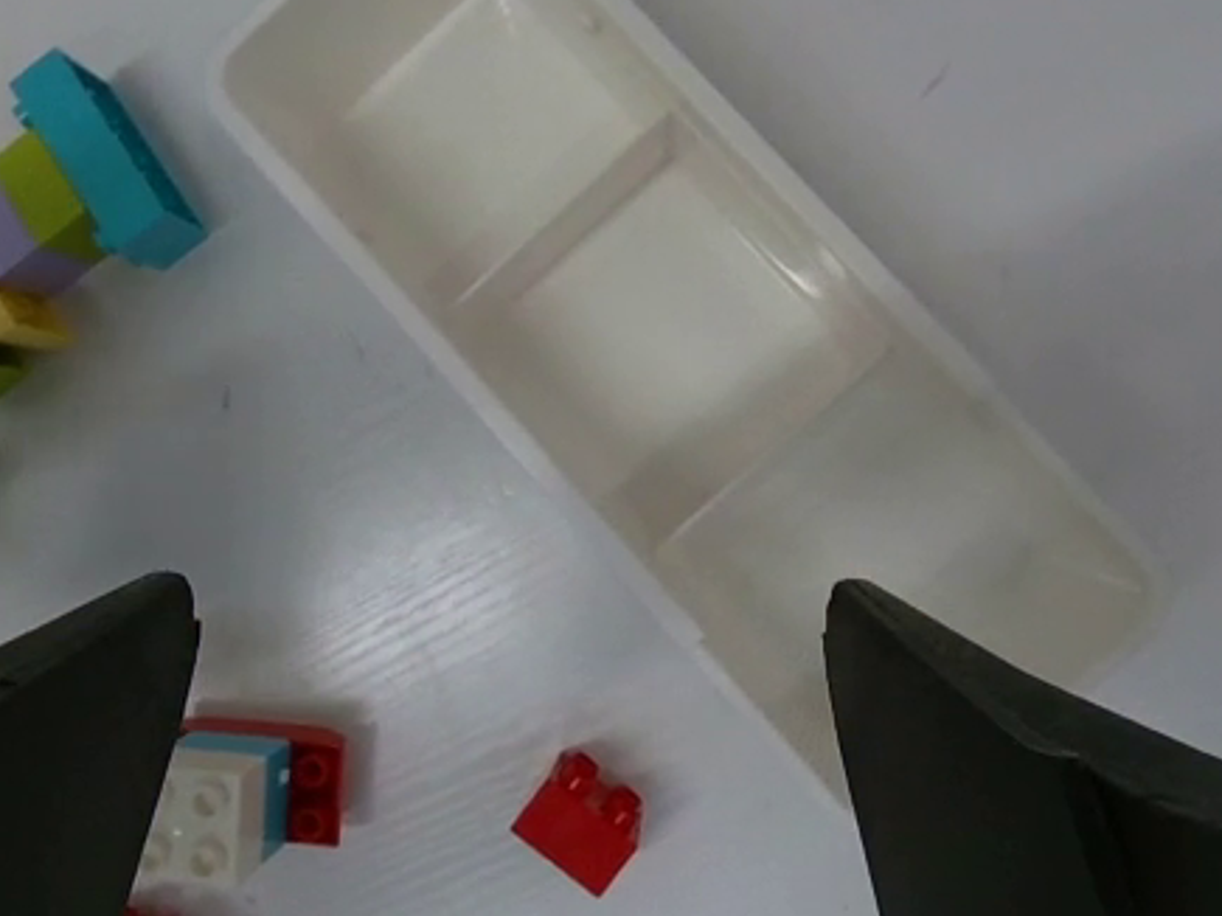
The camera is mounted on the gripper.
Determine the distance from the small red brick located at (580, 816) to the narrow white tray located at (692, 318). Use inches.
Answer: 5.8 in
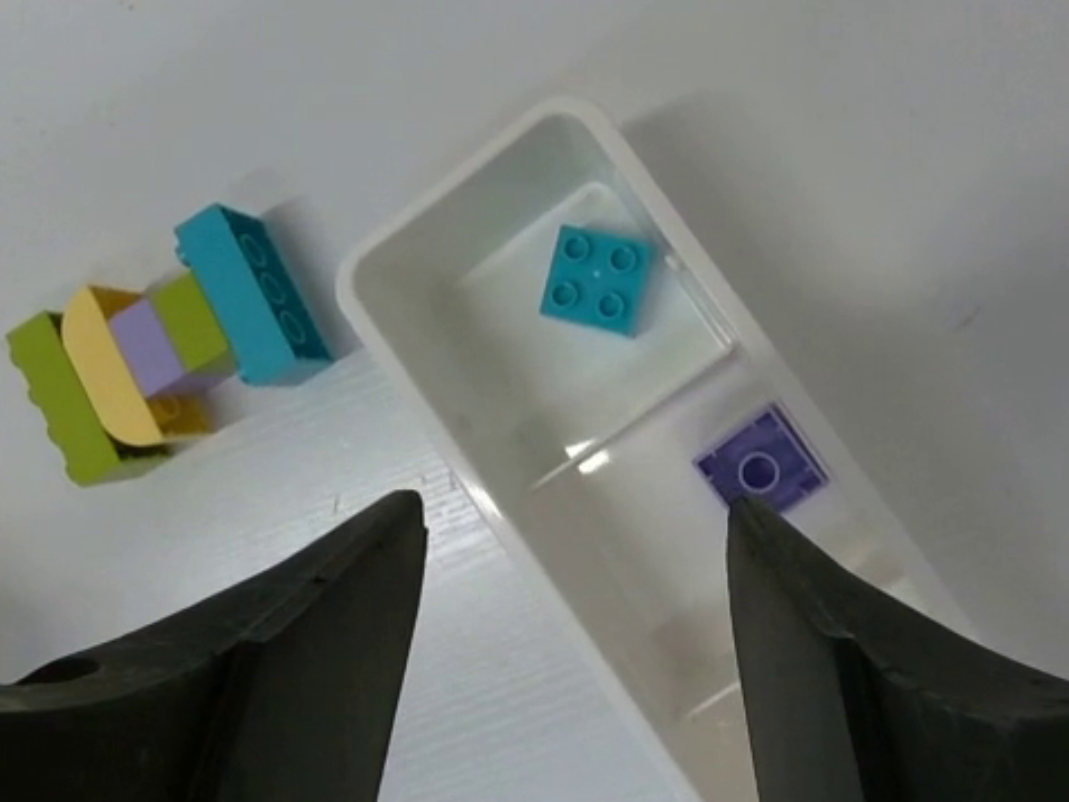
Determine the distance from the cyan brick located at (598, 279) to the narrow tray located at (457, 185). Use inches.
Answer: 2.4 in
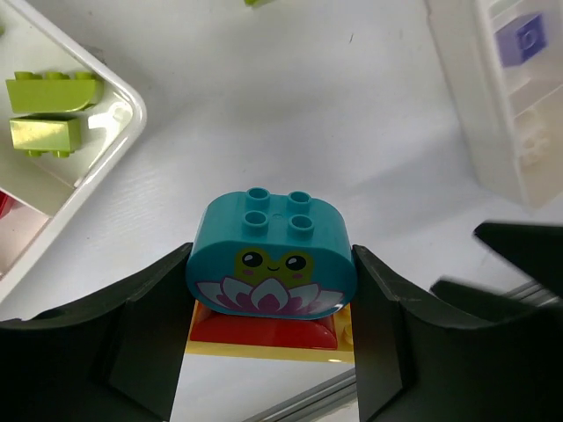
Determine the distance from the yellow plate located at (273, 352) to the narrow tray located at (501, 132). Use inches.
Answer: 10.7 in
